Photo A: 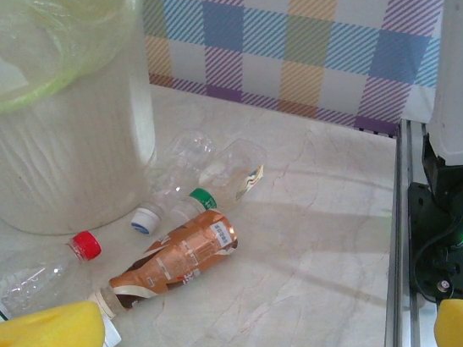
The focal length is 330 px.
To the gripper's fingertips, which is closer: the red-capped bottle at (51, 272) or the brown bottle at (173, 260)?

brown bottle

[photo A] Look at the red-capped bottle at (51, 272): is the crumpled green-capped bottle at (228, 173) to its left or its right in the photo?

right

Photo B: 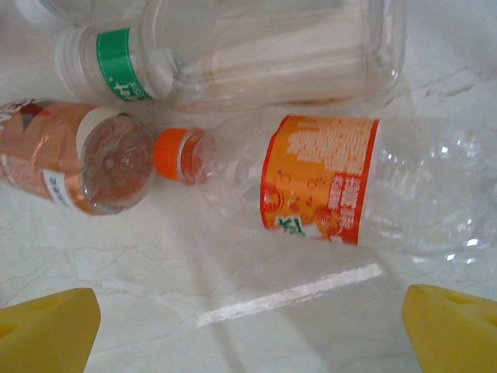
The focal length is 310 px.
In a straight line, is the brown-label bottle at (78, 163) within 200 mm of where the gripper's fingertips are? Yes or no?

Yes.

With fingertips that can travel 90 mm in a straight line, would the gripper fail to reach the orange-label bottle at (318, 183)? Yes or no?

No.

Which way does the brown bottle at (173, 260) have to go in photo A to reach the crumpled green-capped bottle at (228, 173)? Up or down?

up

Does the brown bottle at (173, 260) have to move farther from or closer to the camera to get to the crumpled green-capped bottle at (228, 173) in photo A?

farther

